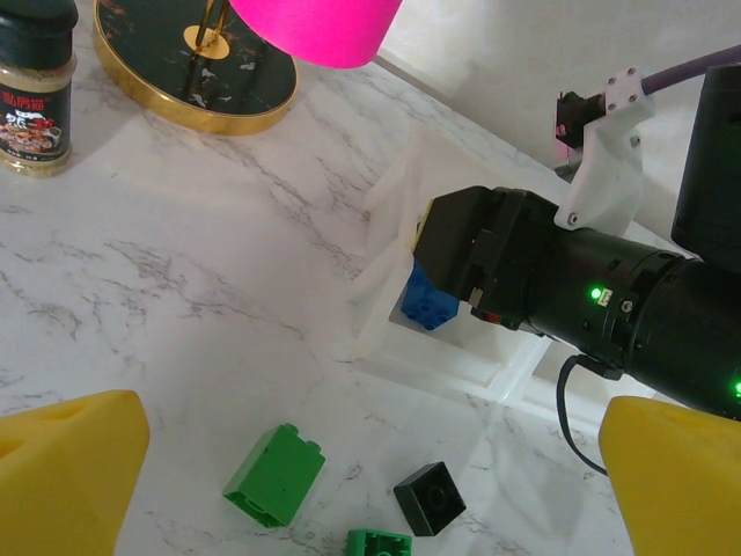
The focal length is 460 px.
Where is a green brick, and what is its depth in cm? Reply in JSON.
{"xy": [279, 472], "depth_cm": 22.9}
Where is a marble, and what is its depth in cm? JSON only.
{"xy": [178, 271], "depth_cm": 28.3}
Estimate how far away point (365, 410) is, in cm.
30.5
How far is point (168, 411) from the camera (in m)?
0.24
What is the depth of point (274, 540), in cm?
24.2
